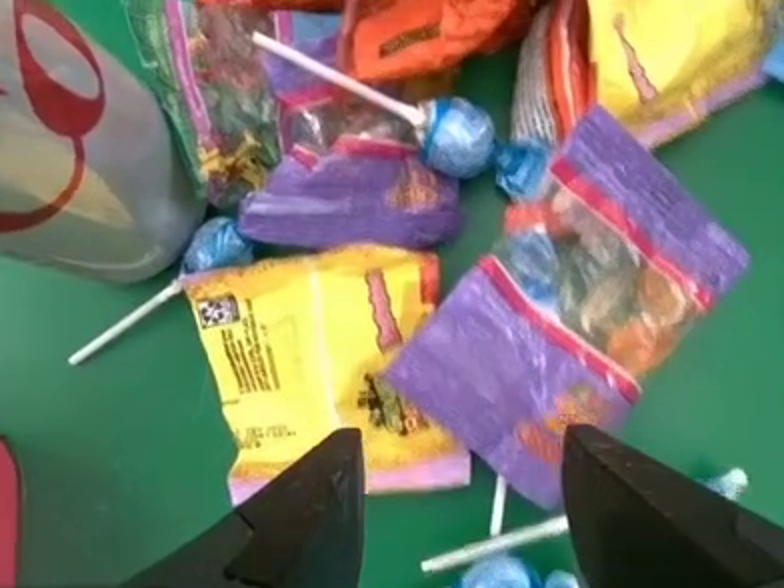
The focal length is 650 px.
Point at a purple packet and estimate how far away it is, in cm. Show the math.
Location: (615, 261)
Endpoints: (464, 443), (673, 180)
Span in the image = √((673 − 464)² + (443 − 180)²) = 336 px
Real span ≈ 9.5 cm
Depth = focal length × real span ÷ span in the image = 650 × 9.5 ÷ 336 = 18.4 cm
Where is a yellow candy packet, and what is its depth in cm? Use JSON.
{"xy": [677, 47], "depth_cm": 17.3}
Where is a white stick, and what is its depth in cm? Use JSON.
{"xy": [273, 47], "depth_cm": 18.1}
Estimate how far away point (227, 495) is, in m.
0.216
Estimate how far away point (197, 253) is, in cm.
20.4
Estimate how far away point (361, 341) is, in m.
0.196
